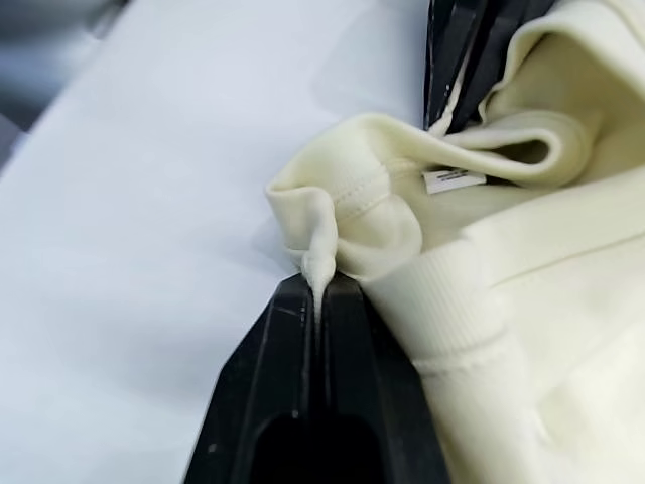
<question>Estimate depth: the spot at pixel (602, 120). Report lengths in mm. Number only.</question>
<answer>79</answer>
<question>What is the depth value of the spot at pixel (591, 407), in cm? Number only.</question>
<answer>7.4</answer>
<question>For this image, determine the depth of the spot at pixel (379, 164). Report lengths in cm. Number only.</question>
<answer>9.2</answer>
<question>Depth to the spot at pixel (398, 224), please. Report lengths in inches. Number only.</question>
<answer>3.5</answer>
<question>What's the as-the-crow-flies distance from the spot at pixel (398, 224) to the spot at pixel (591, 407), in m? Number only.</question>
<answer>0.066</answer>
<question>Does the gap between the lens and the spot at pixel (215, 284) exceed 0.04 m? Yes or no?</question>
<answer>Yes</answer>
